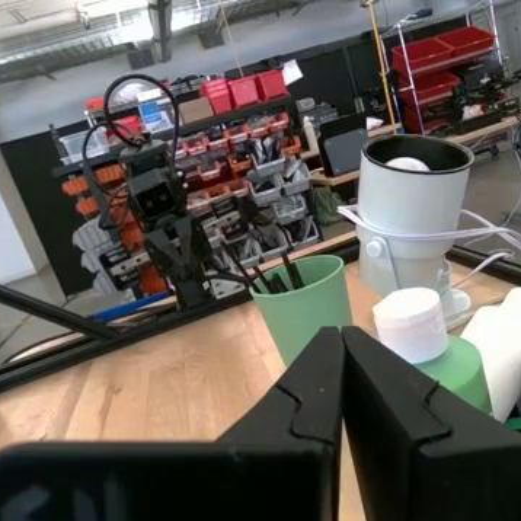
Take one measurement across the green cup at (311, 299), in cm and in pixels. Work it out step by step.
Real size ≈ 7.8 cm
Endpoints: (267, 328), (343, 279)
Size in pixels = √((343 - 267)² + (328 - 279)²) = 90 px
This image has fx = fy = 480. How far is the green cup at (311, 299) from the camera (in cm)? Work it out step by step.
Depth = focal length · real size / size in pixels = 480 · 7.8 / 90 = 41.6 cm
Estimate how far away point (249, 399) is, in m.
0.48
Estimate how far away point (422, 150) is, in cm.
47.9
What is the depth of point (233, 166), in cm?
226.3
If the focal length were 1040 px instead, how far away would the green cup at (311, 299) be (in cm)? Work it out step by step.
Depth = focal length · real size / size in pixels = 1040 · 7.8 / 90 = 90.1 cm
